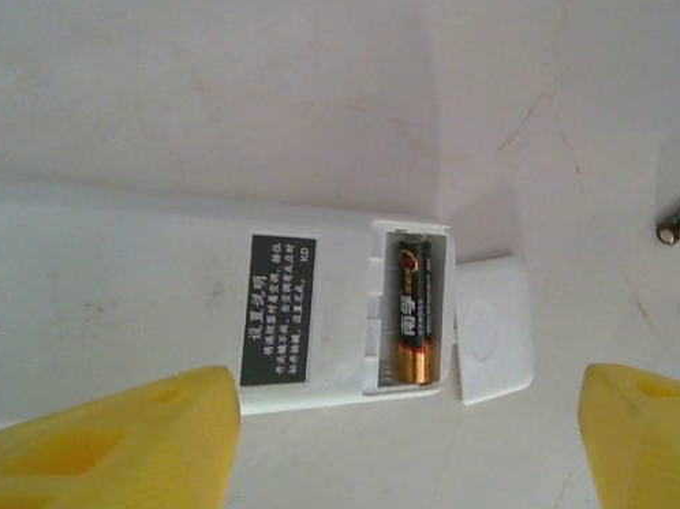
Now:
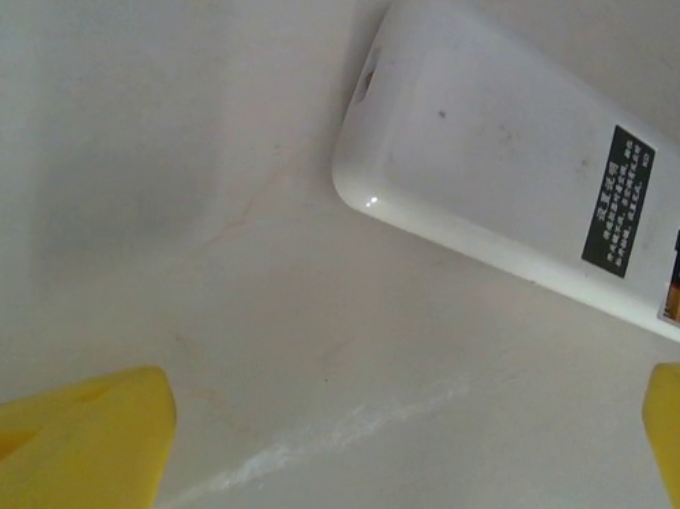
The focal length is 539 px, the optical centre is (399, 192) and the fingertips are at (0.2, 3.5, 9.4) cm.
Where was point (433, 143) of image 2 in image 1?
out of view
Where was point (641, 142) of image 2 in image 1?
[293, 239]
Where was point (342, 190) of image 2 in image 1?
out of view
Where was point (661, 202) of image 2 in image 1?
[336, 287]
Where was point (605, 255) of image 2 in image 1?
[273, 370]
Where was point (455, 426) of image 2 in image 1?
out of view
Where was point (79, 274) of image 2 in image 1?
out of view
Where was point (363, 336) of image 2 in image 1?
out of view
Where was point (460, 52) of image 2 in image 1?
[1, 248]
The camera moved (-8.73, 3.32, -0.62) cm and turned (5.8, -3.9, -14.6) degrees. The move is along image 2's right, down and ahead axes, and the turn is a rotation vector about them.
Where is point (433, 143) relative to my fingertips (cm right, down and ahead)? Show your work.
Match in image 1: out of view, so can't triangulate
Depth by eye ≈ 11.3 cm
Right of the camera = (x − centre x) × depth ÷ focal length = (433 − 399) × 11.3 ÷ 539 = 0.7 cm
Down from the camera = (y − centre y) × depth ÷ focal length = (143 − 192) × 11.3 ÷ 539 = -1.0 cm
Offset = (right, down, depth) − fingertips = (0.7, -1.0, 11.3) − (0.2, 3.5, 9.4) = (0.5, -4.5, 1.9) cm
If I closed now, would that point be between the fingertips? no
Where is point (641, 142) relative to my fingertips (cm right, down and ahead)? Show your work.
Match in image 1: (293, 239)
Lens distortion: small
With the camera's turn undone = (293, 239) rotated by (-5.8, 3.9, 14.6) degrees = (314, 269)
Parallax in x = 314 − 641 = -327 px
Pixels from centre = 314 − 399 = -85 px
Depth = (focal length × move right − pixels from centre × move ahead) ÷ parallax = (539 × (-8.73) − (-85) × (-0.62)) ÷ (-327) = (-4705.47 − 52.7) ÷ (-327) = -4758.17 ÷ (-327) = 14.6 cm
Right of the camera = (x − centre x) × depth ÷ focal length = (641 − 399) × 14.6 ÷ 539 = 6.6 cm
Down from the camera = (y − centre y) × depth ÷ focal length = (142 − 192) × 14.6 ÷ 539 = -1.4 cm
Offset = (right, down, depth) − fingertips = (6.6, -1.4, 14.6) − (0.2, 3.5, 9.4) = (6.4, -4.9, 5.2) cm
If I closed now, would that point be between the fingertips? no
